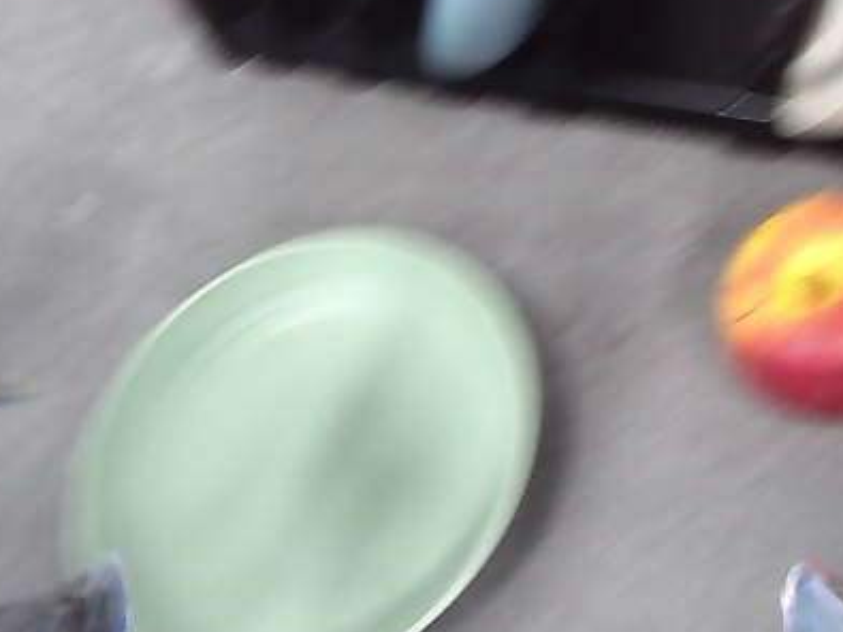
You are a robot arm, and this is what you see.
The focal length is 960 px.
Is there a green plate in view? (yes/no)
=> Yes
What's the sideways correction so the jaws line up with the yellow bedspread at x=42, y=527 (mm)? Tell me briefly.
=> I can't tell, because I don't see any yellow bedspread.
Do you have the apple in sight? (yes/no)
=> Yes
